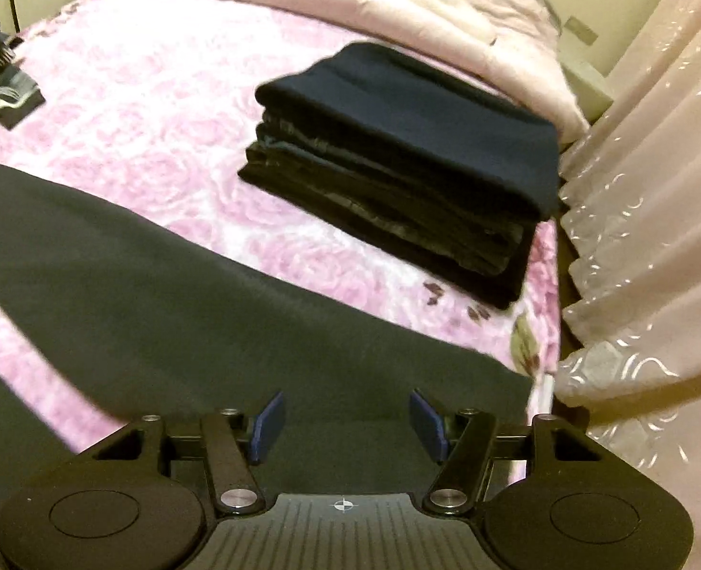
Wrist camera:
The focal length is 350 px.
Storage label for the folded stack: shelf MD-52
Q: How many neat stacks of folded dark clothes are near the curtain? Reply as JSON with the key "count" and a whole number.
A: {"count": 1}
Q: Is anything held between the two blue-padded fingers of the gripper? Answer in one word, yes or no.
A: No
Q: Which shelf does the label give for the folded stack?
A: The folded stack should go on shelf MD-52.
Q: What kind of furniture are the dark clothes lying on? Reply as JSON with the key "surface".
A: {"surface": "bed"}
Q: For this image, determine the depth of the trousers at (162, 304).
A: 294 millimetres
